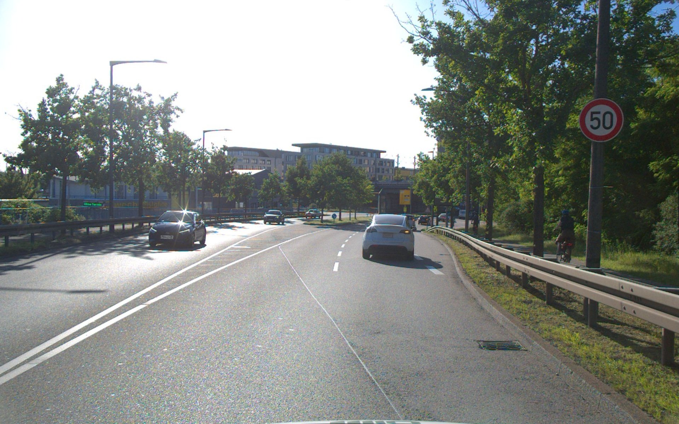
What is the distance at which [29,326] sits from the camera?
743 centimetres

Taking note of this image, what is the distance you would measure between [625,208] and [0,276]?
2751 cm

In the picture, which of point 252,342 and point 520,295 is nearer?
point 252,342

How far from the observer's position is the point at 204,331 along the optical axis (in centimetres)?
742

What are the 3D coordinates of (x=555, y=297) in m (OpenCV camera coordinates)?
(3.85, 1.55, 10.46)

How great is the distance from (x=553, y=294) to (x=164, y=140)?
31910 millimetres

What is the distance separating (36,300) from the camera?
9550 mm

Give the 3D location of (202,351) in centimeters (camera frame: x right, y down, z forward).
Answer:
(-159, 152, 638)

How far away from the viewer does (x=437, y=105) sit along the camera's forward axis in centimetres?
2225

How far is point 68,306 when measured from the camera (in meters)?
9.14

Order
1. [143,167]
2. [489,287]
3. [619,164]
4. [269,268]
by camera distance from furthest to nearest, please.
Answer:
1. [143,167]
2. [619,164]
3. [269,268]
4. [489,287]

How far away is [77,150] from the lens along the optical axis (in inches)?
934

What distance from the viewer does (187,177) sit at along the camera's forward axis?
162 feet

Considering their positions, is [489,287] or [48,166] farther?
[48,166]

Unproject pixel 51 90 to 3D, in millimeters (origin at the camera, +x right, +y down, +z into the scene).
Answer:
(-11830, -4513, 22994)

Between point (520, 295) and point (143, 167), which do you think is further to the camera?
point (143, 167)

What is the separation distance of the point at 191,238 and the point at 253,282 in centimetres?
1155

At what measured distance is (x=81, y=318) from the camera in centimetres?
812

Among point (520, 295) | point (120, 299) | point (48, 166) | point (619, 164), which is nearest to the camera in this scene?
point (120, 299)

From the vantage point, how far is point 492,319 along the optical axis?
29.7ft

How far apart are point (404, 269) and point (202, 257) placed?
707cm

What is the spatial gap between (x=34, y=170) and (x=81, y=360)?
1921cm

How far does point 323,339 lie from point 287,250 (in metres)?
17.7
